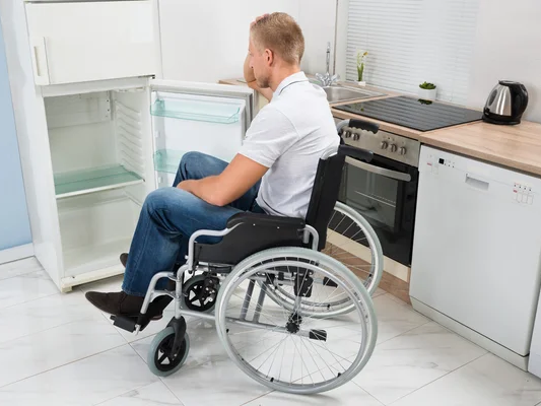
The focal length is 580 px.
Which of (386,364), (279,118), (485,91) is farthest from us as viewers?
(485,91)

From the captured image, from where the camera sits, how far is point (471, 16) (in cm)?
282

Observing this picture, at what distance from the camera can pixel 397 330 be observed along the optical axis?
249cm

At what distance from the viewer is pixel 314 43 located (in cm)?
361

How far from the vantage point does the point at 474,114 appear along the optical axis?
106 inches

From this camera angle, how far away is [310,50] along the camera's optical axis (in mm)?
3648

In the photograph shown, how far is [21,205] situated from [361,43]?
6.95ft

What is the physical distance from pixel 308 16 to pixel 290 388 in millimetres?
2383

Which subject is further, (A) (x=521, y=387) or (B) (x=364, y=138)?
(B) (x=364, y=138)

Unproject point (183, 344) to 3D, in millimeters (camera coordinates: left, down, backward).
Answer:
(328, 533, -2170)

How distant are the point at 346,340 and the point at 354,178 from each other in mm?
779

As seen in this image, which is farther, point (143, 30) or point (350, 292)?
point (143, 30)

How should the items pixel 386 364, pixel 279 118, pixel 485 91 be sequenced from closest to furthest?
pixel 279 118
pixel 386 364
pixel 485 91

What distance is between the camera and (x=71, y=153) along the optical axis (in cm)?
297

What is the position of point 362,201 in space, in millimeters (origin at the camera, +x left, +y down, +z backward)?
(-436, -7, -2741)

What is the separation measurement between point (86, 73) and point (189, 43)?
973 mm

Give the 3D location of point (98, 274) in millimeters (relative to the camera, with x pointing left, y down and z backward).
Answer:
(827, 345, -2772)

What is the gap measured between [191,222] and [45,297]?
1.17 m

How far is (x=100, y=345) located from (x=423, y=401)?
127cm

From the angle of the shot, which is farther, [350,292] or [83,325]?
[83,325]

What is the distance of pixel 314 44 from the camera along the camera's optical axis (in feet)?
11.8

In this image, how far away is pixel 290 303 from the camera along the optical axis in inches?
97.4

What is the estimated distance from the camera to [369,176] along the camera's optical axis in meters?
2.66
